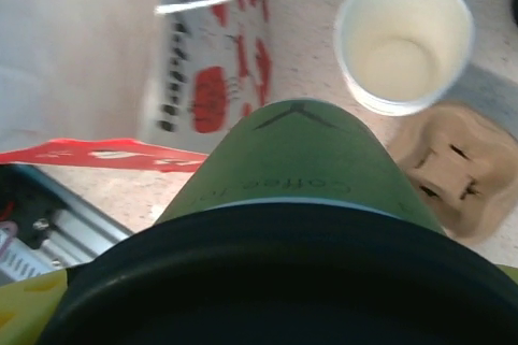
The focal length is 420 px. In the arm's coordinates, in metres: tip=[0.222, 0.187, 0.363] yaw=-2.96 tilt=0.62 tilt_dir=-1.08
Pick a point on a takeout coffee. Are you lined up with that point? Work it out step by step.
Takeout coffee: pixel (298, 169)
Going straight down, the gripper lands at: (289, 285)
Error right in the image: about 0.006 m
Error up in the image: about 0.025 m
Image right, in the arm's axes = (cos(yaw), sin(yaw)) = (cos(-2.96), sin(-2.96)) = (-0.984, -0.181)
Image up, in the arm's axes = (-sin(yaw), cos(yaw)) = (0.181, -0.984)
Move = error right * image right + error up * image up = 0.006 * (-0.984, -0.181) + 0.025 * (0.181, -0.984) = (-0.001, -0.026) m
Goal = tip + move = (0.222, 0.187) + (-0.001, -0.026) = (0.221, 0.161) m
Length of the move = sqrt((-0.001)^2 + (-0.026)^2) = 0.026 m
Lined up (within 0.02 m)? 0.026 >= 0.02, so no
